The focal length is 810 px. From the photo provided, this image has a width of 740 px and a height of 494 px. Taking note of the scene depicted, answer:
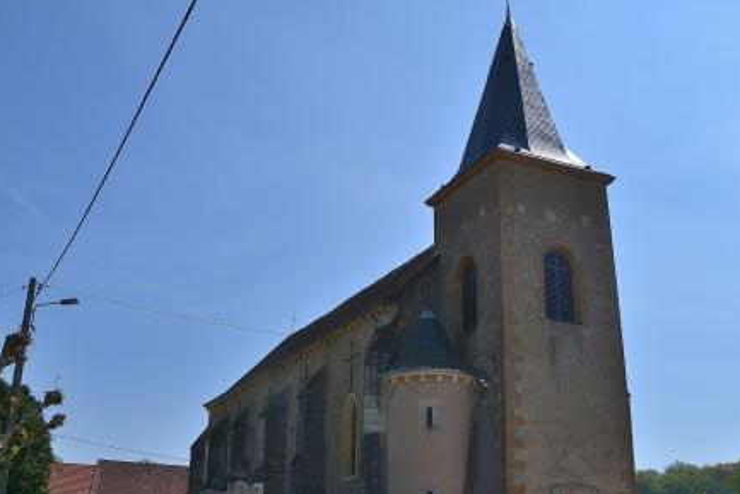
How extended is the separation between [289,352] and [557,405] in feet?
49.7

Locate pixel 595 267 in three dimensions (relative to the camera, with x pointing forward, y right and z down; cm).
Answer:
(2432, 661, 60)

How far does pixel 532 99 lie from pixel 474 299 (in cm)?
756

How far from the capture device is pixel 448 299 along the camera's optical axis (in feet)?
82.4

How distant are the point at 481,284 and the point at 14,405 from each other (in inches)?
659

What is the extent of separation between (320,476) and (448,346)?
25.1 ft

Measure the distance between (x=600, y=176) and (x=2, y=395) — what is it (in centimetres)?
2673

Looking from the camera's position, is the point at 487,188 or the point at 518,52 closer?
the point at 487,188

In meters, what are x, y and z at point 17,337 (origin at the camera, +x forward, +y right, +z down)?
(6.69, -2.96, 0.76)

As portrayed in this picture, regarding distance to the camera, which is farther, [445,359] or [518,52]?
[518,52]

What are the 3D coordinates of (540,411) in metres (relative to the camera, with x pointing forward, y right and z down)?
(21.45, 4.42, 4.26)

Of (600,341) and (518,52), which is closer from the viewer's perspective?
(600,341)

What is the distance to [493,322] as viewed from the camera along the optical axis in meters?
22.4

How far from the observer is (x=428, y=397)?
22.0m

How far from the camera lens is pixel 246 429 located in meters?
38.2

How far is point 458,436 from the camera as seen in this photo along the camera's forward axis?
21772mm

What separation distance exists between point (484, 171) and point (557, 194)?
2288mm

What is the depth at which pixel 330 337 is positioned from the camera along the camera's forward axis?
30.0 meters

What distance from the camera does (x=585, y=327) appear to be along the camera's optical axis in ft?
76.4

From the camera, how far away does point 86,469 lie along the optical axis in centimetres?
6546

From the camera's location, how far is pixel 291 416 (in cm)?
3291
